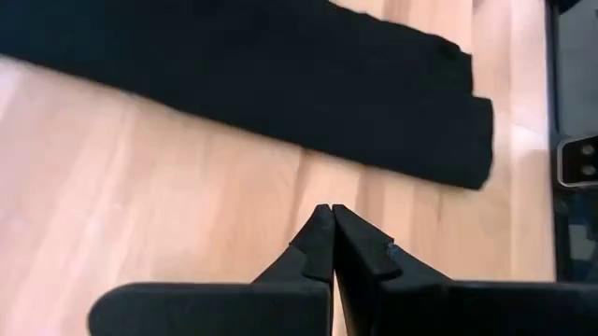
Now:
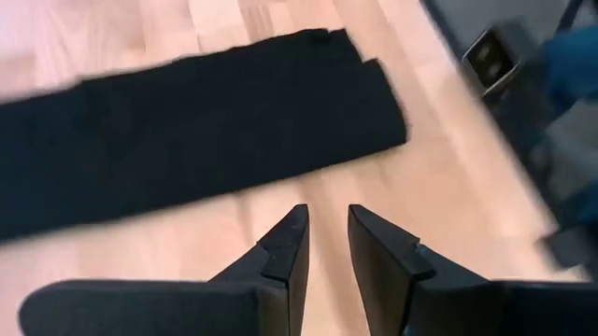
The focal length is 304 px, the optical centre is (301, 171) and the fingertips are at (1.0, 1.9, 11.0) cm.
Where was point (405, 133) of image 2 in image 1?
[483, 180]
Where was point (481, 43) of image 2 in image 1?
[587, 141]
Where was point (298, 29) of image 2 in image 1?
[433, 32]
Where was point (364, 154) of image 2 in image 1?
[432, 179]
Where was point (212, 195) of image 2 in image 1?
[281, 139]
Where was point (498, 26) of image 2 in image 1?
out of view
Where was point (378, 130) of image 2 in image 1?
[458, 166]
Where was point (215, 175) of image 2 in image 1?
[293, 123]
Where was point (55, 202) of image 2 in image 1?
[135, 64]
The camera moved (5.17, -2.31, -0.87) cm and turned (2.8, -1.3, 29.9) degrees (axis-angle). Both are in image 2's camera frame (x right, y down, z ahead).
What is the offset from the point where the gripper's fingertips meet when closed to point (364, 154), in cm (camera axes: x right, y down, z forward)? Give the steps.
Match in image 1: (432, 179)
Lens distortion: small
With the camera's turn undone = (432, 179) rotated by (-2.8, 1.3, -29.9) degrees = (430, 125)
Disparity in x = 430 - 364 = 66 px
Pixels from centre = 430 - 301 = 129 px
Depth = (focal length * move right - pixels from centre * move ahead) / disparity = (304 * 5.17 - 129 * (-0.87)) / 66 = (1571.68 - (-112.23)) / 66 = 1683.91 / 66 = 25.5 cm
Right of the camera = (x - centre x) * depth / focal length = (364 - 301) * 25.5 / 304 = 5.3 cm
Down from the camera = (y - centre y) * depth / focal length = (154 - 171) * 25.5 / 304 = -1.4 cm
From the fingertips = (right, down, depth) - fingertips = (5.3, -1.4, 25.5) - (1.0, 1.9, 11.0) = (4.3, -3.3, 14.5) cm
Between the fingers? no
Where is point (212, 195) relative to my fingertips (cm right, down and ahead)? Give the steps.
Match in image 1: (281, 139)
Lens distortion: small
With the camera's turn undone = (281, 139) rotated by (-2.8, 1.3, -29.9) degrees = (278, 166)
Disparity in x = 278 - 212 = 66 px
Pixels from centre = 278 - 301 = -23 px
Depth = (focal length * move right - pixels from centre * move ahead) / disparity = (304 * 5.17 - (-23) * (-0.87)) / 66 = (1571.68 - 20.01) / 66 = 1551.67 / 66 = 23.5 cm
Right of the camera = (x - centre x) * depth / focal length = (212 - 301) * 23.5 / 304 = -6.9 cm
Down from the camera = (y - centre y) * depth / focal length = (195 - 171) * 23.5 / 304 = 1.9 cm
From the fingertips = (right, down, depth) - fingertips = (-6.9, 1.9, 23.5) - (1.0, 1.9, 11.0) = (-7.9, 0.0, 12.5) cm
Between the fingers? no
